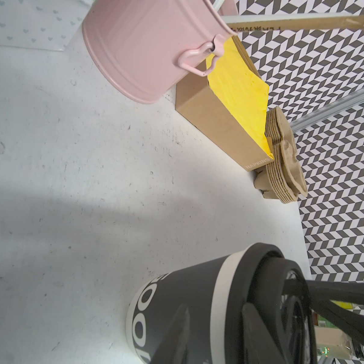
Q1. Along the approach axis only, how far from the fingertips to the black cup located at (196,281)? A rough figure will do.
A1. 1in.

